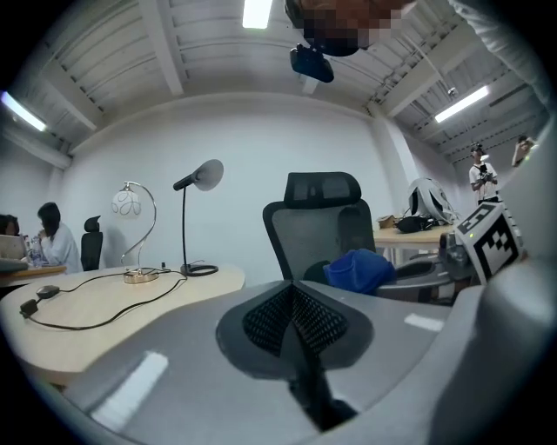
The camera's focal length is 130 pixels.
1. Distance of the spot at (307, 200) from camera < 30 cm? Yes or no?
no
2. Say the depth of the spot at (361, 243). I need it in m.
I'd estimate 0.456 m.
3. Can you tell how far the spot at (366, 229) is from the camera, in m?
Close to 0.472 m.
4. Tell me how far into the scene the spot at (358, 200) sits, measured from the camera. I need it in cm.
Its depth is about 48.9 cm.
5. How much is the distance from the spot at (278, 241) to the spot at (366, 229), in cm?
I'd say 35.8 cm.
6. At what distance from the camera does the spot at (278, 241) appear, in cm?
That's 43.5 cm.
